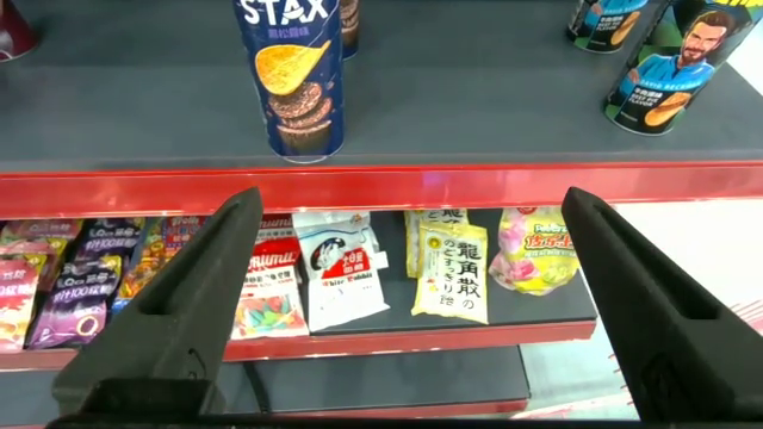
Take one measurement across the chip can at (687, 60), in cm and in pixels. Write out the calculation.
Physical span ≈ 6.7 cm
Endpoints: (649, 29), (710, 79)
Apparent span = √((710 − 649)² + (79 − 29)²) = 79 px
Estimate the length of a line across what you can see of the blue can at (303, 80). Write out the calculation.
Physical span ≈ 6.0 cm
Endpoints: (255, 82), (341, 79)
Apparent span = √((341 − 255)² + (82 − 79)²) = 86 px
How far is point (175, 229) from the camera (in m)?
0.739
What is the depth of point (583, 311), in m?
0.718
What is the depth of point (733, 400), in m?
0.062
